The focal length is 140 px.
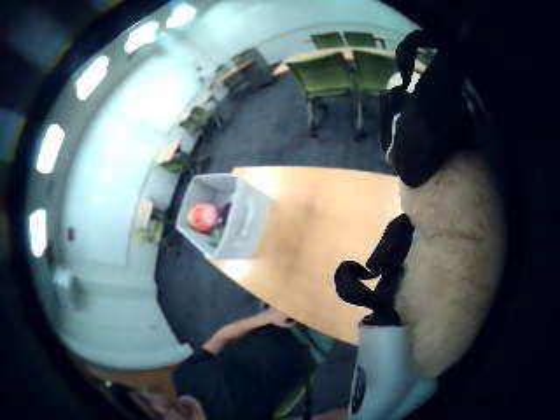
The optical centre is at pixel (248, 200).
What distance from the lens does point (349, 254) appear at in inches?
11.02

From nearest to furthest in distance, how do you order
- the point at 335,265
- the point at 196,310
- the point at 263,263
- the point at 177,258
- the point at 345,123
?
the point at 335,265, the point at 263,263, the point at 345,123, the point at 196,310, the point at 177,258

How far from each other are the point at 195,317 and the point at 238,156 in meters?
2.37

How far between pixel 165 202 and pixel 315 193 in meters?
2.94

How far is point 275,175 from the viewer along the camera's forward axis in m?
0.48

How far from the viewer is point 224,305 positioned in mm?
1243

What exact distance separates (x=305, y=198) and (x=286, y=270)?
0.726ft

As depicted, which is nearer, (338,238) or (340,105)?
(338,238)

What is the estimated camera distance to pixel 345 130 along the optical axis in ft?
3.34

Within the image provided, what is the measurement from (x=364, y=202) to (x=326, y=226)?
0.419 feet

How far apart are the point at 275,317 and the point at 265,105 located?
8.144 ft

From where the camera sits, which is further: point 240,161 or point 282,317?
point 240,161

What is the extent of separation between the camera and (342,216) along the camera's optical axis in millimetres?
321

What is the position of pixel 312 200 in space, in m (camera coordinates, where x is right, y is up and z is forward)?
(0.189, 0.002, 0.380)

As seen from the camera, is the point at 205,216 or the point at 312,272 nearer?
the point at 312,272

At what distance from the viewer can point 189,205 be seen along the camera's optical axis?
564 millimetres

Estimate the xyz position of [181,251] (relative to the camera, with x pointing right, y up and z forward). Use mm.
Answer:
(-1101, -819, 1987)

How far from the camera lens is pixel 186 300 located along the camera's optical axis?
1612 mm

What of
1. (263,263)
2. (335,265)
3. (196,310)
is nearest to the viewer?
(335,265)

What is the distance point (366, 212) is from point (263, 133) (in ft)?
5.49

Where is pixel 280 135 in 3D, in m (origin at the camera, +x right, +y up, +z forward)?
(0.380, 0.778, 1.490)

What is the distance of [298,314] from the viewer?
0.29 m

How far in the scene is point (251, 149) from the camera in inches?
67.42
